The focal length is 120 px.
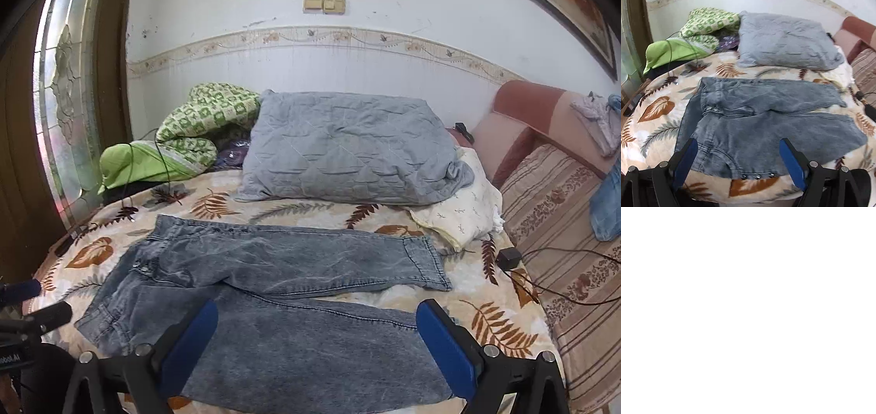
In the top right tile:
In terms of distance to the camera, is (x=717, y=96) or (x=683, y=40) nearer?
(x=717, y=96)

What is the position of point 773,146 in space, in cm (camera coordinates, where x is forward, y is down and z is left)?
(28.8, 10.7, -6.5)

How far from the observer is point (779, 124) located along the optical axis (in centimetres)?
33.9

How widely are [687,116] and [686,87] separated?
0.185 metres

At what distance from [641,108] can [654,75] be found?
21.2 cm

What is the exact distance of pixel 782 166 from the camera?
254 millimetres

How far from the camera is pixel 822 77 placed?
0.611 m

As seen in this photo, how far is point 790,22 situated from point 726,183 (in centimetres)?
83.1

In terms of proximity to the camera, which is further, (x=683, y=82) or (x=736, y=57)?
(x=736, y=57)

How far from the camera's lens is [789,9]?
740mm

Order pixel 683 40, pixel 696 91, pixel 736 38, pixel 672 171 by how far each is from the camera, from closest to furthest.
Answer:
pixel 672 171
pixel 696 91
pixel 683 40
pixel 736 38

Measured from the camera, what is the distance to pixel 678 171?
0.063m

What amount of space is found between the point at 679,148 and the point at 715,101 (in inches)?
7.08

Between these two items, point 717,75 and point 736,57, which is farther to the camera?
point 736,57

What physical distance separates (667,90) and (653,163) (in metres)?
0.319

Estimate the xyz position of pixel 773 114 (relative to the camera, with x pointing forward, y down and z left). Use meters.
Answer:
(0.361, 0.033, -0.076)

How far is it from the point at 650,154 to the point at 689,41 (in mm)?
558

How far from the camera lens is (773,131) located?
0.320 metres

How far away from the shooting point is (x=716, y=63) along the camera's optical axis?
61.7 centimetres

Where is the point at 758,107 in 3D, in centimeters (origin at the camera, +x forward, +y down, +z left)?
(36.3, 1.0, -3.0)

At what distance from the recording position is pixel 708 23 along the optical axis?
1.798 ft

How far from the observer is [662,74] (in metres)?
0.464

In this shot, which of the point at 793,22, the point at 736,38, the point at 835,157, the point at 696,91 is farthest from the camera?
the point at 736,38
